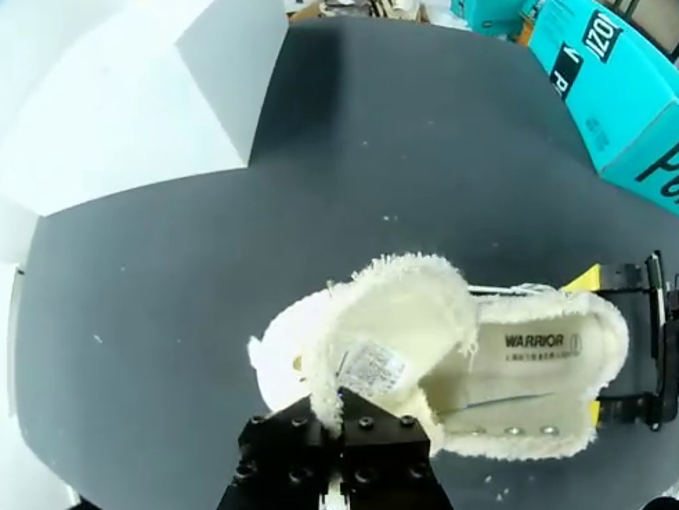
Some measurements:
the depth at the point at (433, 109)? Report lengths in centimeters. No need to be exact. 26 centimeters
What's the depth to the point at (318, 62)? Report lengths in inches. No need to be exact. 12 inches
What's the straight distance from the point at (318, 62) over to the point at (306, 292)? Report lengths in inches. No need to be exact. 11 inches
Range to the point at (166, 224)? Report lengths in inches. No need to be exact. 9 inches
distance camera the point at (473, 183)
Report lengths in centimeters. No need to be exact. 23 centimeters
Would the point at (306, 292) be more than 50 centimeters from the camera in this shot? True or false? false
